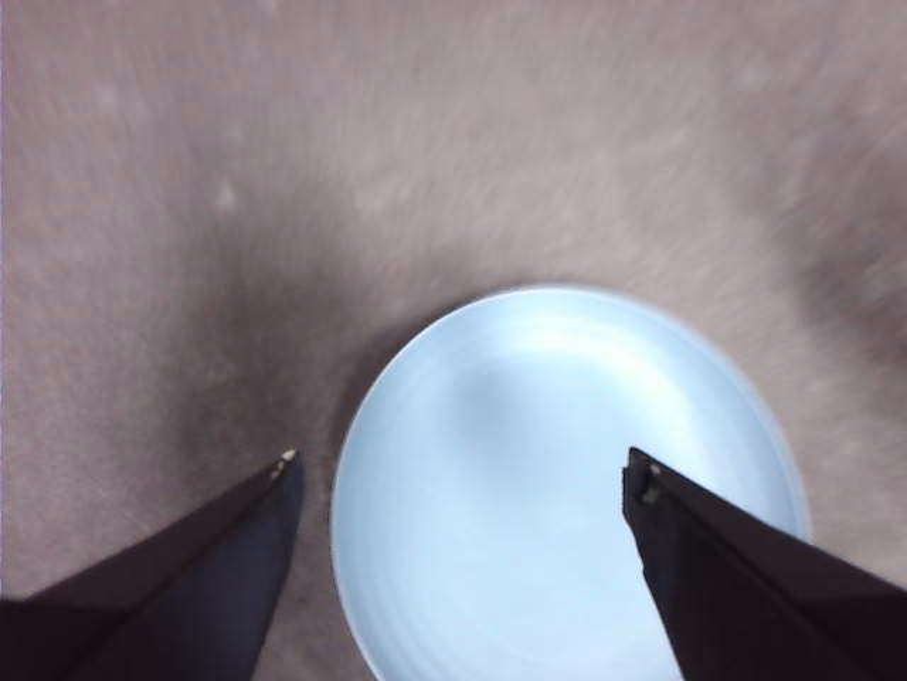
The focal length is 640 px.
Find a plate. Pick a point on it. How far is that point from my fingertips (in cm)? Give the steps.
Where the fingertips would meet: pixel (463, 471), depth ≈ 13.3 cm
Plate: pixel (486, 561), depth ≈ 27.7 cm
Ahead = object depth - fingertip depth = 27.7 - 13.3 = 14.4 cm
Right of the fingertips ≈ 1.0 cm
Down from the fingertips ≈ 6.7 cm
Distance = √(ahead² + right² + down²) = √(14.4² + 1.0² + 6.7²) = 15.9 cm
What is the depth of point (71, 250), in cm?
29.8
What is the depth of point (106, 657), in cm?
7.1
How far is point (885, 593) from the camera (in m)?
0.07
